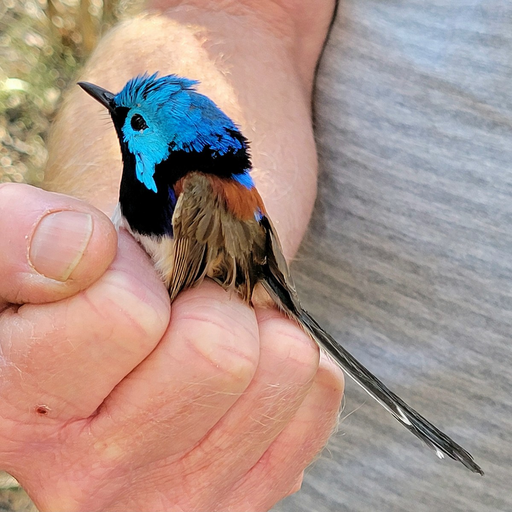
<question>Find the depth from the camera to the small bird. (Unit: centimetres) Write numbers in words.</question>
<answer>Fifteen centimetres.</answer>
